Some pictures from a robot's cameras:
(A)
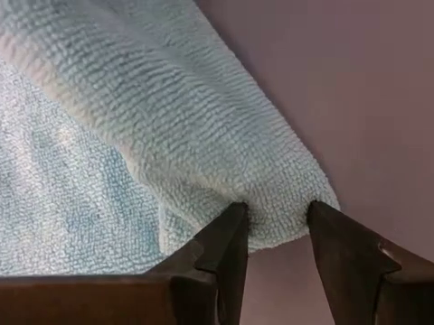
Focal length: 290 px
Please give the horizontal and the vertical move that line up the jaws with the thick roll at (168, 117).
1.6 inches left; 1.4 inches up.

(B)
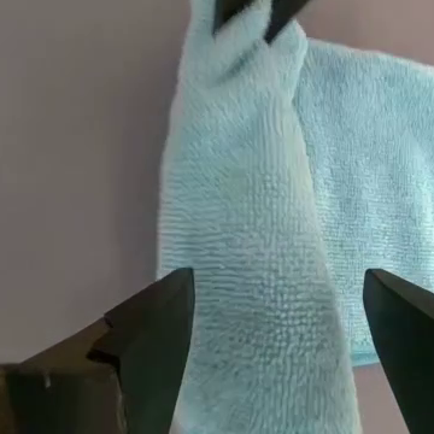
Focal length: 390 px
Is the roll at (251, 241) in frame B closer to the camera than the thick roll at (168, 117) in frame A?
No.

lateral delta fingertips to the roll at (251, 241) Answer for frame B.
0.3 inches left.

